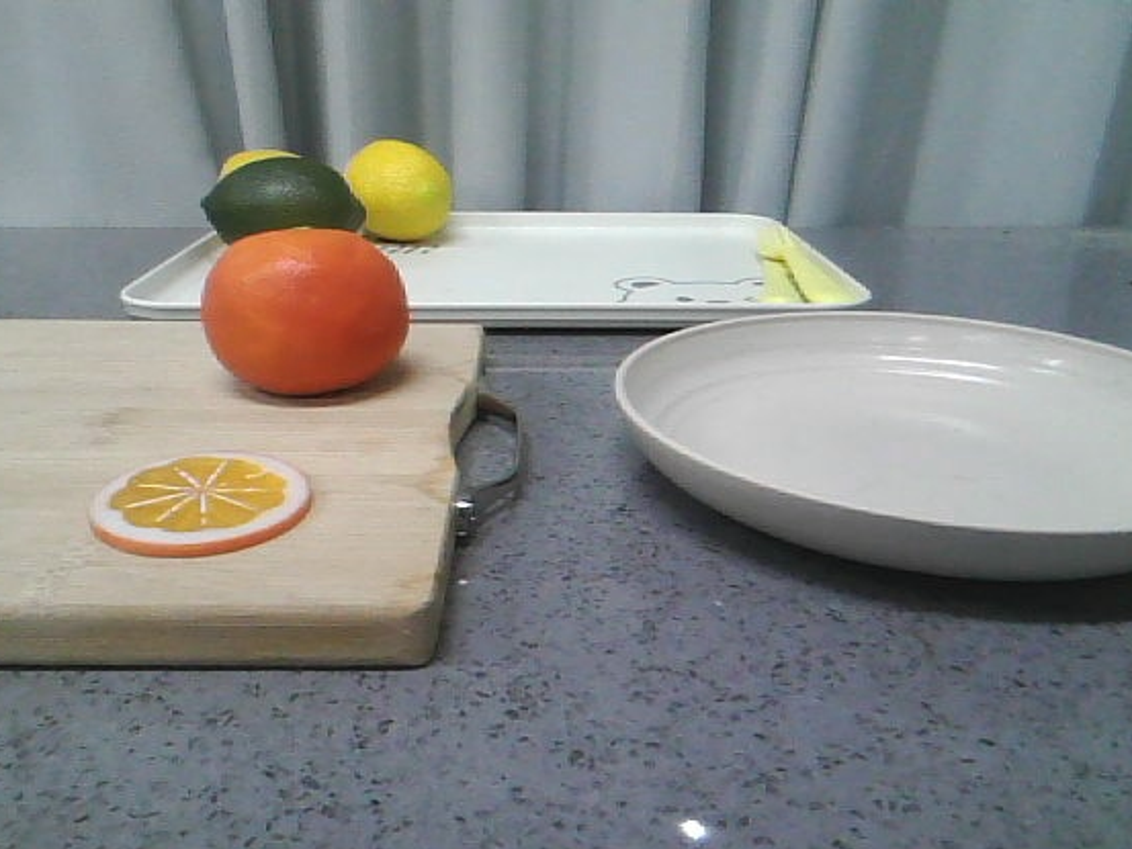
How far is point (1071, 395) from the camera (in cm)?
37.3
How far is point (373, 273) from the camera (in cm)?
34.6
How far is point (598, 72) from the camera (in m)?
0.746
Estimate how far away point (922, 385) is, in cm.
40.4
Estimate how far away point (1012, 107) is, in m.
0.764
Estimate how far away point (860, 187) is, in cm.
76.7
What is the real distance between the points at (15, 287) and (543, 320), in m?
0.508
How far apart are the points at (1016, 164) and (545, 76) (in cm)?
36.9
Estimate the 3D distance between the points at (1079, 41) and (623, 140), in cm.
33.8
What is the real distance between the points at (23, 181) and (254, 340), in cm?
54.0
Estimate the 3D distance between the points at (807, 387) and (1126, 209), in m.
0.608
